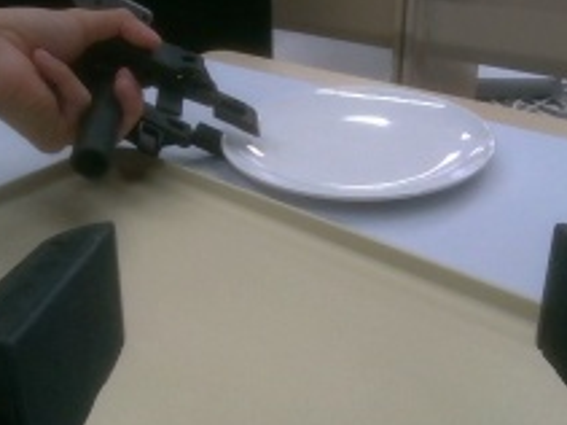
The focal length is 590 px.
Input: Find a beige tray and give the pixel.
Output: (x=272, y=348)
